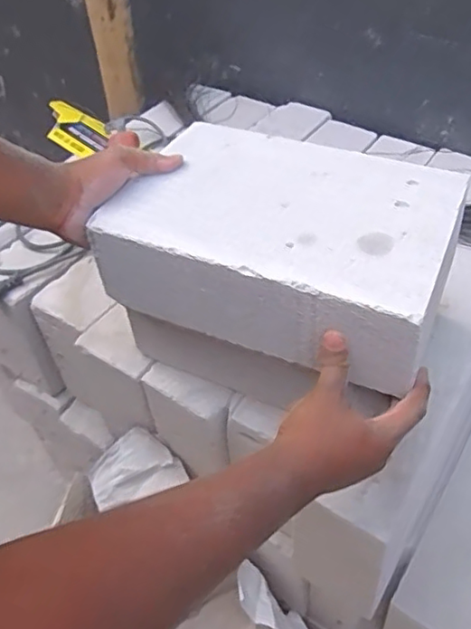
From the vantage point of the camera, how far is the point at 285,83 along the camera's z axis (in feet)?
3.487

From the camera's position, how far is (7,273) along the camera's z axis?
79.1cm

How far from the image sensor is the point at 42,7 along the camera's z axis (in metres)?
1.334

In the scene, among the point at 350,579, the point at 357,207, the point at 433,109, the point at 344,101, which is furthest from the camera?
the point at 344,101

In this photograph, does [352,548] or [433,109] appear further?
[433,109]

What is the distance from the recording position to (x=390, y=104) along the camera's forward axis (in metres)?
0.954

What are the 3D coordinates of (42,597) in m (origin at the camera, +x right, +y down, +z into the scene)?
(-0.088, 0.127, 0.300)

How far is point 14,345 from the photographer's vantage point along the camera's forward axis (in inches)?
34.33

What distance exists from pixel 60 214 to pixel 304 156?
0.767ft

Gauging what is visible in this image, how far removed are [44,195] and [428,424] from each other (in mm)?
417

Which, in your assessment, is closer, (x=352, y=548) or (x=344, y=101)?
(x=352, y=548)

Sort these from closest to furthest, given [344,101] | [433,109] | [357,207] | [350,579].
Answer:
[357,207] → [350,579] → [433,109] → [344,101]

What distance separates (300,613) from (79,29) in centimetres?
123.3

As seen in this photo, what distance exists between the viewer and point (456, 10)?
74.6cm

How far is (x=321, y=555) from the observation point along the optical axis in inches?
23.56

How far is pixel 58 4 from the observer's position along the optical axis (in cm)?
129.4

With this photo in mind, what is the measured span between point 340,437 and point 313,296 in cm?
10.4

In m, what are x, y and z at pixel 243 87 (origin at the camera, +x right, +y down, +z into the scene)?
(0.019, -0.455, 1.108)

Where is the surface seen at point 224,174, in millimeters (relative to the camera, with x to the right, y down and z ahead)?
(-9, -143, 564)

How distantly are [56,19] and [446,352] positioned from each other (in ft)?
3.903

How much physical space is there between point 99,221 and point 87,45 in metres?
1.011

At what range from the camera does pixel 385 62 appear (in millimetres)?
897
